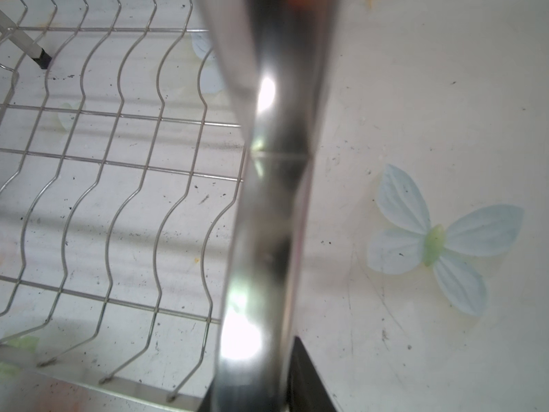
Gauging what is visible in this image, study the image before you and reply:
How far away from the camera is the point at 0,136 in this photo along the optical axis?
0.238 meters

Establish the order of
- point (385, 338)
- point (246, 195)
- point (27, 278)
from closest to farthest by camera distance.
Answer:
point (246, 195) → point (385, 338) → point (27, 278)

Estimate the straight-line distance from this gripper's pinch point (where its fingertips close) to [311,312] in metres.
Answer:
0.090

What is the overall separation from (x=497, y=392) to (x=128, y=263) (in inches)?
11.12

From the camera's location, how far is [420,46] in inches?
9.09

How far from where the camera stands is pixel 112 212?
203 mm

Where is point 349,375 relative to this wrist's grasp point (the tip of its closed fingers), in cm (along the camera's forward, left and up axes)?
(6.8, -5.8, -5.7)

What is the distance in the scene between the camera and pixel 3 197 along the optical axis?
0.217 metres

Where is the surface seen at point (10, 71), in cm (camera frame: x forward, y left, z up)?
(26.3, 30.7, 14.6)

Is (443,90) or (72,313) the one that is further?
(443,90)

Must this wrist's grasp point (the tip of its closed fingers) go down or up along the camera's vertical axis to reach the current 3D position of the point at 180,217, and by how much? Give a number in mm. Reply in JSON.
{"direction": "up", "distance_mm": 45}

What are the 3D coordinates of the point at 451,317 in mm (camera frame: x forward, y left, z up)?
(166, -126, -74)

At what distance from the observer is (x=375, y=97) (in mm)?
220

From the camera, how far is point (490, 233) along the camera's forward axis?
0.179m

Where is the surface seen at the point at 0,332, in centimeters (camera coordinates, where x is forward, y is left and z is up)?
(18.3, 23.7, -10.2)

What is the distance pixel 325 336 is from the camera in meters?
0.167

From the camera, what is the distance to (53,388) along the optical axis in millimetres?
169

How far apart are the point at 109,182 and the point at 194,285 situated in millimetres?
124

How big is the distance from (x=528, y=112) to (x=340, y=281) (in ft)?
0.676

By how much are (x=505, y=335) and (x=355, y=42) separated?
258 millimetres

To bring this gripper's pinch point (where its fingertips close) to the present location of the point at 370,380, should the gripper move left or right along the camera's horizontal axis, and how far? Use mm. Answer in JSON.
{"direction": "right", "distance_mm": 72}

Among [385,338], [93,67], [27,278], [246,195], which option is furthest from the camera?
[93,67]

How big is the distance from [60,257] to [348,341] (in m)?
0.252

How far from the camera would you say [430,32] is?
0.769 ft

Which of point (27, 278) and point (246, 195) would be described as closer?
point (246, 195)

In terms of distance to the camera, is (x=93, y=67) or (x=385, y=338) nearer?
(x=385, y=338)

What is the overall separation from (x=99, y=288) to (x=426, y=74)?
338mm
